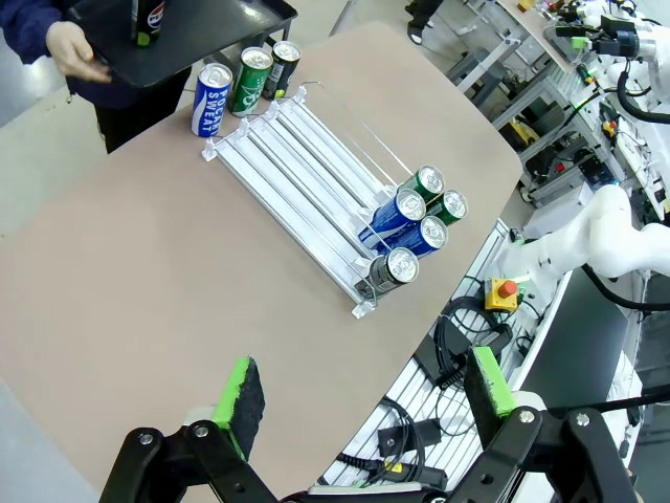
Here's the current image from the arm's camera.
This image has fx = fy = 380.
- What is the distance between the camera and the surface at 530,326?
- about 38.0in
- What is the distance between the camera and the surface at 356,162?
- about 28.1in
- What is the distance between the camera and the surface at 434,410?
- about 30.7in
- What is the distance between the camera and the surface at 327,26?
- about 88.1in
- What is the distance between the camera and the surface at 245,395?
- about 5.1in
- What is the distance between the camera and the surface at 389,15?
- about 102.7in
